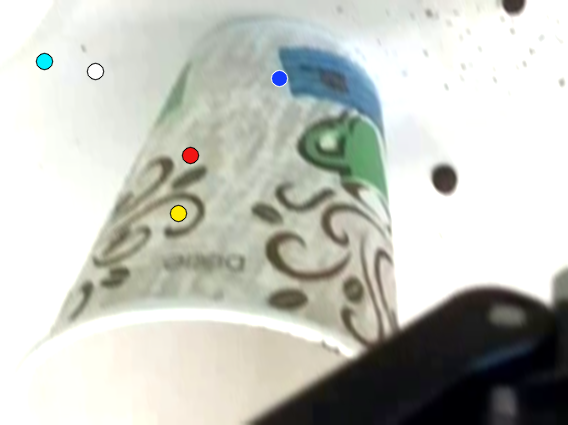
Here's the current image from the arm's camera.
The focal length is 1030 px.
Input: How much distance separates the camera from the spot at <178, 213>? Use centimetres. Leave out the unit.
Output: 23.6
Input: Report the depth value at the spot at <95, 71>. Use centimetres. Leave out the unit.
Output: 31.5
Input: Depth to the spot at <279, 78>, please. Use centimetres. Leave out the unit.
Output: 27.2
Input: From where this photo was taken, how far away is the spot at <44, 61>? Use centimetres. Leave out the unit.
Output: 31.5
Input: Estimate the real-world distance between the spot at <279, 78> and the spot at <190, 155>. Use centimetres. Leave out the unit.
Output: 3.6
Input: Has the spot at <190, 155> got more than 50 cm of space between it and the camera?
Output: No
